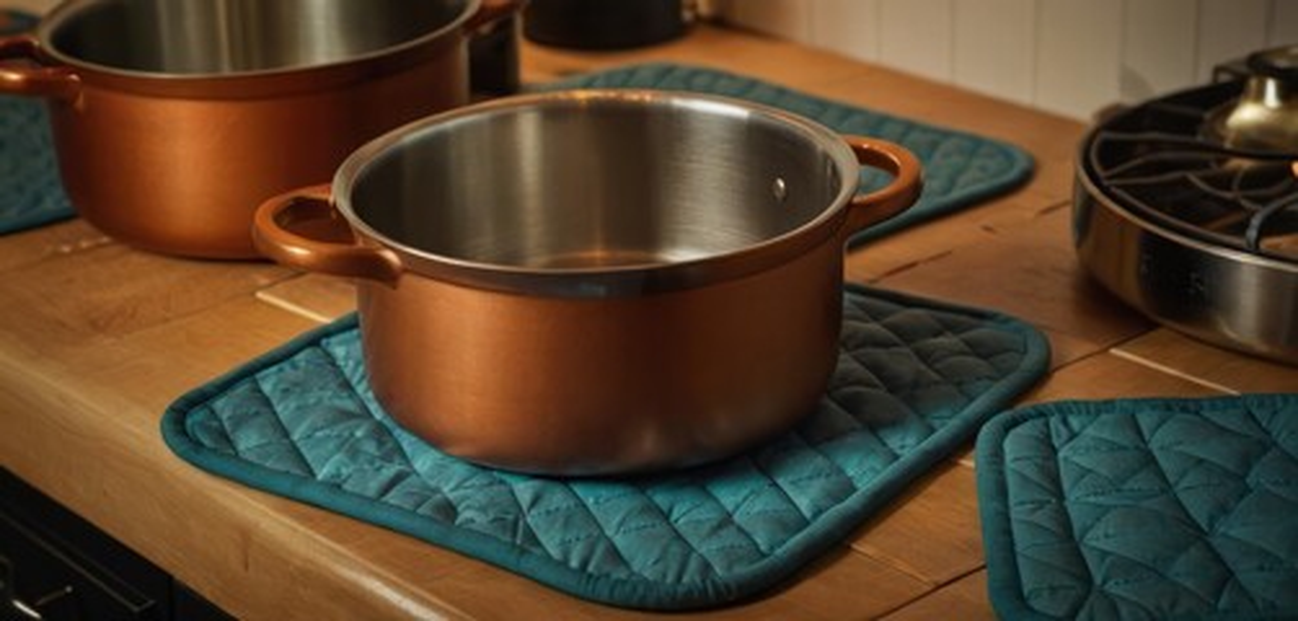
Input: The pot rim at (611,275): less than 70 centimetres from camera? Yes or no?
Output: No
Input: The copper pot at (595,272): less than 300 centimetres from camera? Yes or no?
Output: Yes
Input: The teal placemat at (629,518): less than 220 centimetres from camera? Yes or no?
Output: Yes
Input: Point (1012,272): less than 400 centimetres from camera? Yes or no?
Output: Yes
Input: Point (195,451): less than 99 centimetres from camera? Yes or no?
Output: No
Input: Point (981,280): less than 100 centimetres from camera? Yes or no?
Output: No
